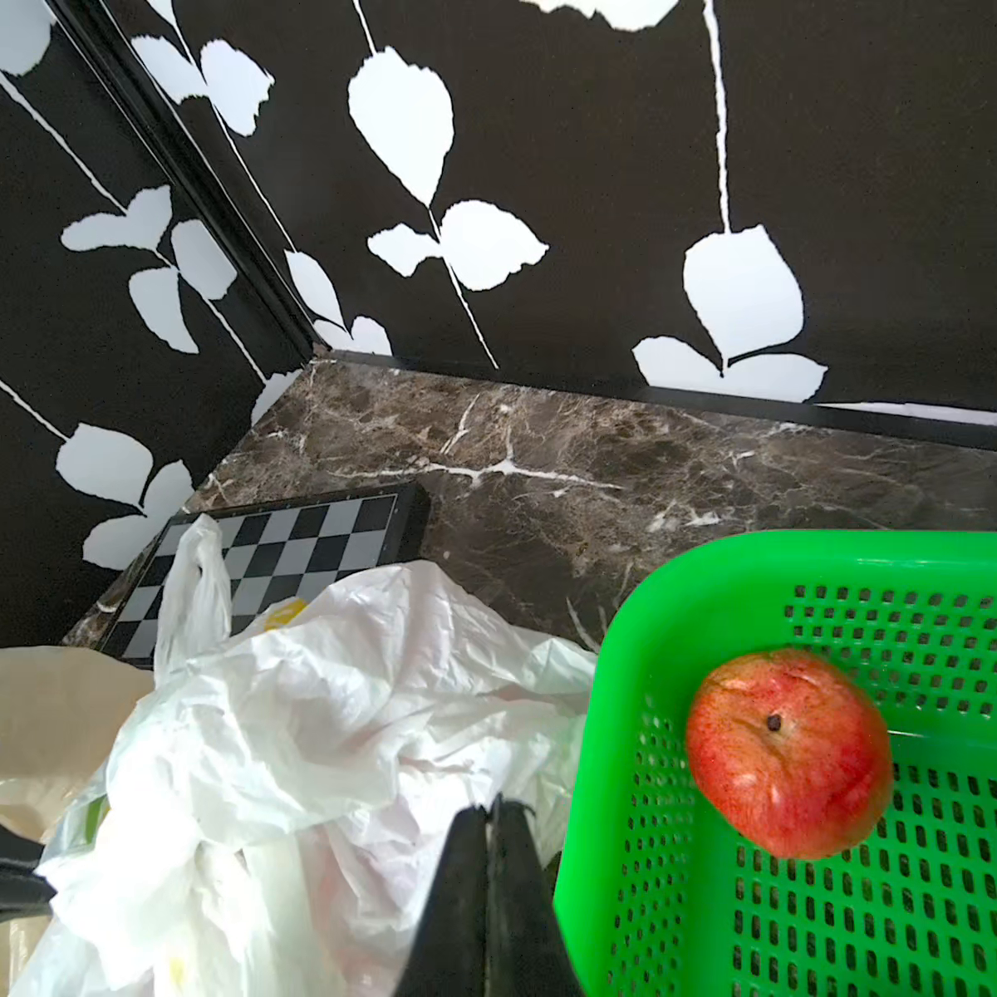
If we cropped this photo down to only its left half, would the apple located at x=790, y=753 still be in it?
No.
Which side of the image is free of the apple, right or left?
Left.
